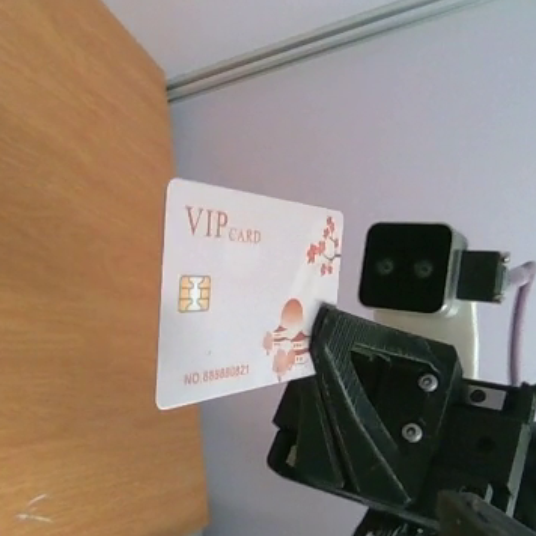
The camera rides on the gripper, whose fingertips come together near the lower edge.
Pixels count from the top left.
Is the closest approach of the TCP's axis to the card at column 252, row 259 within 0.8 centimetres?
Nope

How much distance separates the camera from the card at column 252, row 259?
Approximately 15.9 centimetres

